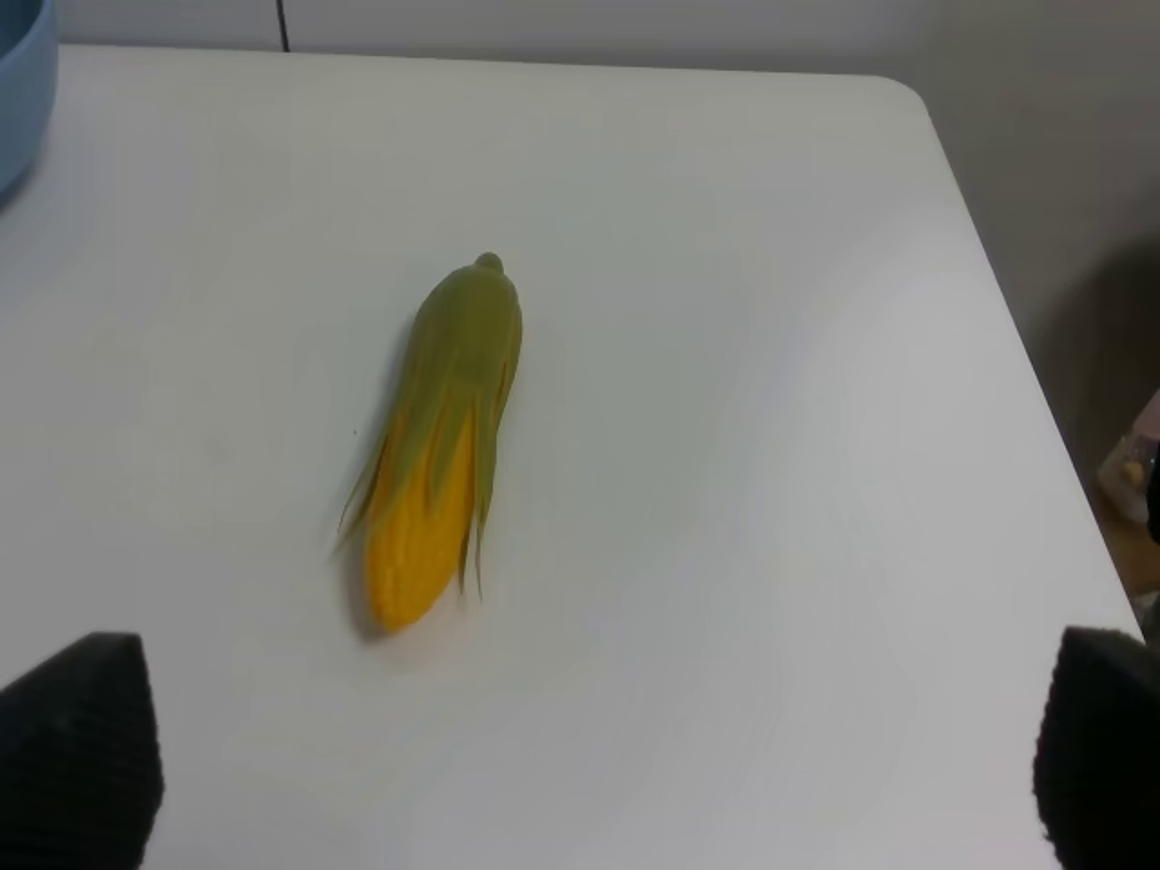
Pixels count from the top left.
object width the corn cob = 5 cm.
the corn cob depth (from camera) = 42 cm.
